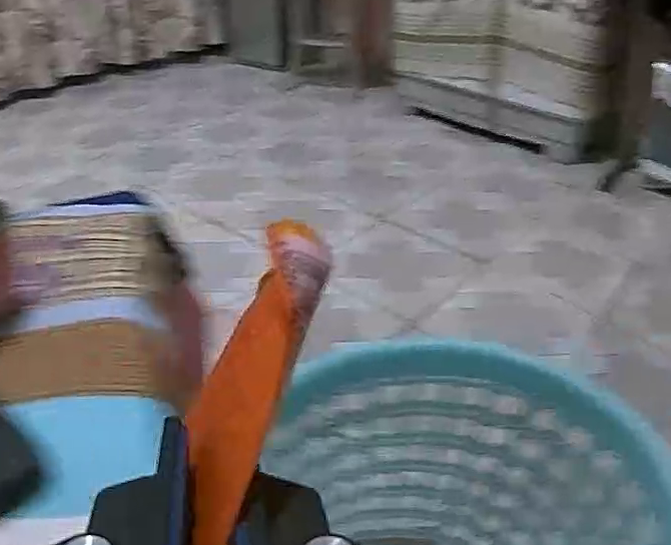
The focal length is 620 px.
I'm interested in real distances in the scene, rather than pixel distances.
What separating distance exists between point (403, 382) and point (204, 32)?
2.94 m

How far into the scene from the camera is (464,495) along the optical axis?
378 mm

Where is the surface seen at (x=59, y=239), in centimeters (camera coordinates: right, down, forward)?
(-22.3, -2.7, 46.7)

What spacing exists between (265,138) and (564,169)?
0.98m

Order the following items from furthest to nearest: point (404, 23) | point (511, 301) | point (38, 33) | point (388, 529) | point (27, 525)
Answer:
point (38, 33) → point (404, 23) → point (511, 301) → point (388, 529) → point (27, 525)

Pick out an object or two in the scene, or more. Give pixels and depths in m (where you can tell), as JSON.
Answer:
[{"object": "flat orange wrapper", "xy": [247, 387]}, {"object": "light blue perforated basket", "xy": [553, 447], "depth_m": 0.331}, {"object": "striped mat", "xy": [62, 357], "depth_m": 0.344}]

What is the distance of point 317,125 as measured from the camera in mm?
2115

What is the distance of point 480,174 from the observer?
1.81 m

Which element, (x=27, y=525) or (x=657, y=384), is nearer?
(x=27, y=525)

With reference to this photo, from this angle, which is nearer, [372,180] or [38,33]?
[372,180]

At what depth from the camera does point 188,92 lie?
8.059 ft

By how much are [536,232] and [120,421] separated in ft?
4.52

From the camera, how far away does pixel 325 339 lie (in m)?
1.14

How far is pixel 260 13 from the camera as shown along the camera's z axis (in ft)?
8.83

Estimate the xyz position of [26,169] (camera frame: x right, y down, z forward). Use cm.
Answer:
(-97.4, -33.5, 177.4)

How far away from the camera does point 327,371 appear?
12.58 inches

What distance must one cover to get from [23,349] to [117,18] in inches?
104.21

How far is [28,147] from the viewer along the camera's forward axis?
1940 mm
